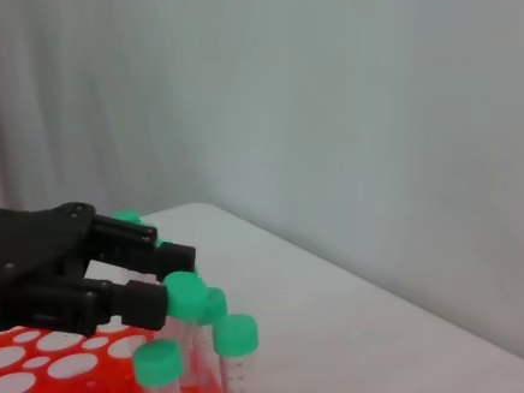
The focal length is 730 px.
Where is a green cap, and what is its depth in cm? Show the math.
Position in the image: (237, 339)
Endpoints: (213, 335), (257, 335)
Apparent span = 257 − 213 = 44 px
Real span ≈ 2.0 cm
Distance = focal length × real span / apparent span = 730 × 2.0 / 44 = 33.2 cm
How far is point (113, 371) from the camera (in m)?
0.425
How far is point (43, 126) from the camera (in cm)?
130.7
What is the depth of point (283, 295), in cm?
61.0
